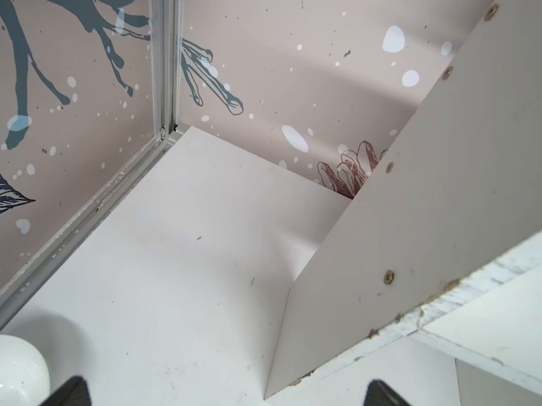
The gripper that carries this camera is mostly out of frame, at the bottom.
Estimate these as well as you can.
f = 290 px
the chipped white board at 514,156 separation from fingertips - 132 millimetres
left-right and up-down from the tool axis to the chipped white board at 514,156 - right: 107 millimetres, then up: 61 millimetres
